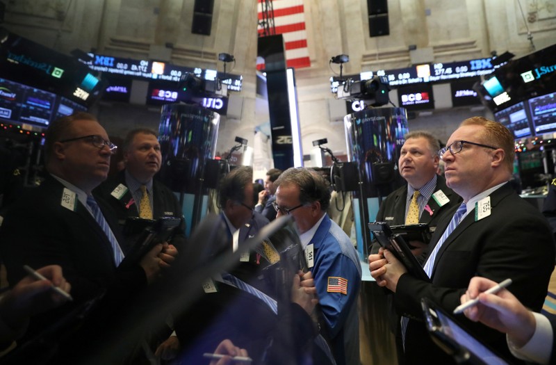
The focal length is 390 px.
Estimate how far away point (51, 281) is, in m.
0.517
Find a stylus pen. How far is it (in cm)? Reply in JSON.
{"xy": [477, 299], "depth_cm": 73.9}
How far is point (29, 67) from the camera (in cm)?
62.4
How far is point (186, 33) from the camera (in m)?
0.831
